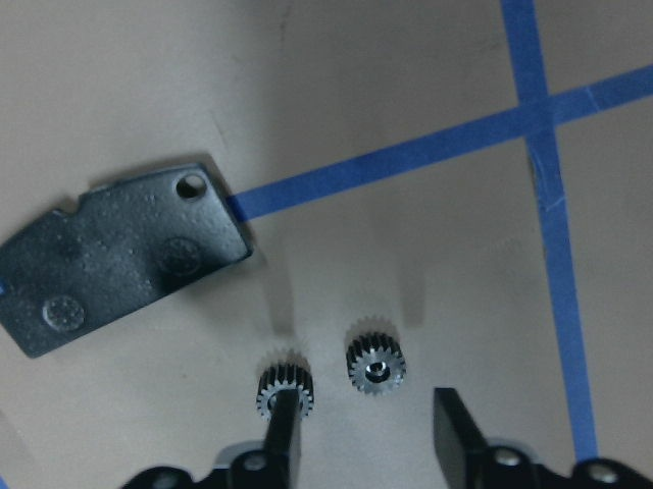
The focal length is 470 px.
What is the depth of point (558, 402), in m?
0.199
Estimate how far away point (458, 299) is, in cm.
17.9
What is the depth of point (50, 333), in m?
0.158
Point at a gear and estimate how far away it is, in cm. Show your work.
Pixel: (374, 359)
Edge pixels: (376, 333), (376, 393)
Apparent span = 393 - 333 = 60 px
Real span ≈ 2.4 cm
Depth = focal length · real span / apparent span = 470 · 2.4 / 60 = 18.8 cm
